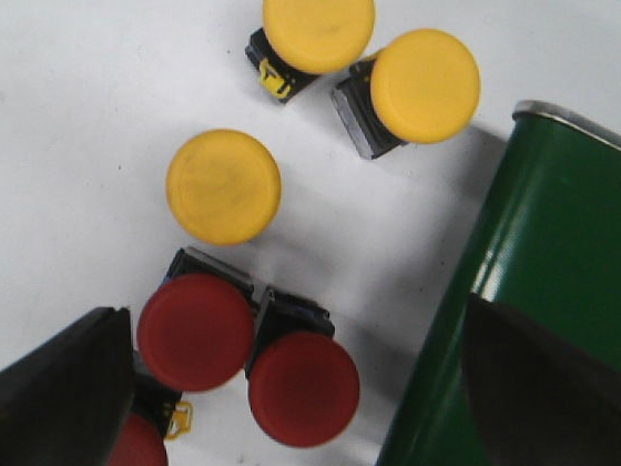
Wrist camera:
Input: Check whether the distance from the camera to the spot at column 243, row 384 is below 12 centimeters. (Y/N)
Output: N
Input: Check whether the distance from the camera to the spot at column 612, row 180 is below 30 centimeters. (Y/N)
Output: Y
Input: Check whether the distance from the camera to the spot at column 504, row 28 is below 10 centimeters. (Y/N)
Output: N
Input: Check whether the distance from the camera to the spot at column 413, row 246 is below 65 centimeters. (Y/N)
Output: Y
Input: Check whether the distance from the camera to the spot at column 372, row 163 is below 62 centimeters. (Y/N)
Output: Y
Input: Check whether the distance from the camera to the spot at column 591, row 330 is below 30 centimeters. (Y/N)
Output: Y
